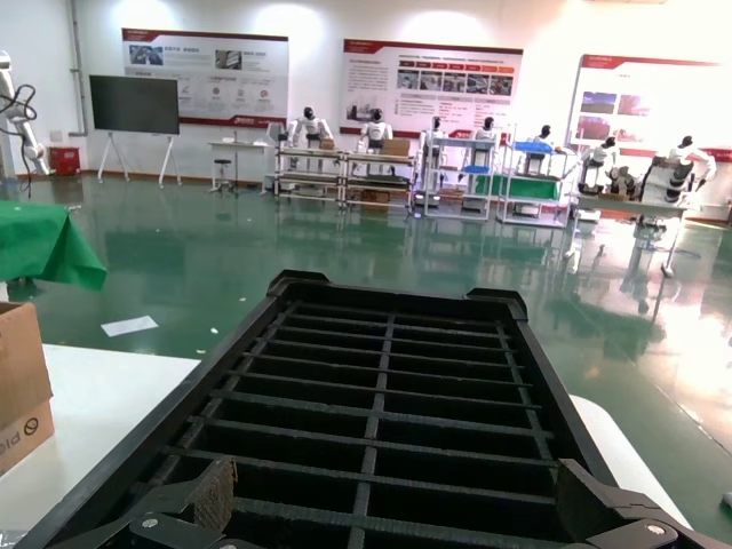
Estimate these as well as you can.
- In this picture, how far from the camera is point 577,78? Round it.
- 5.75 metres
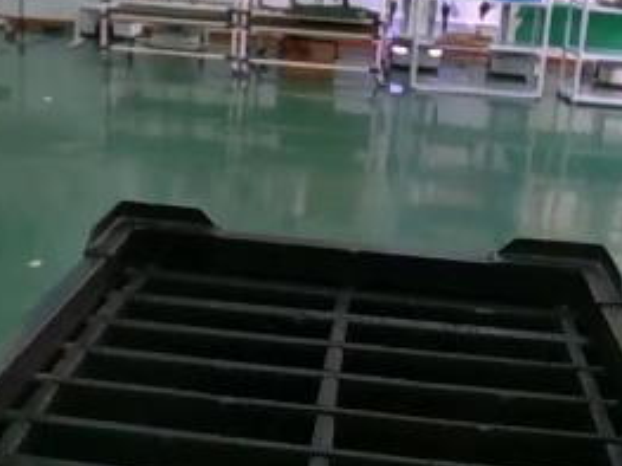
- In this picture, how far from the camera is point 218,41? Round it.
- 6.46 metres
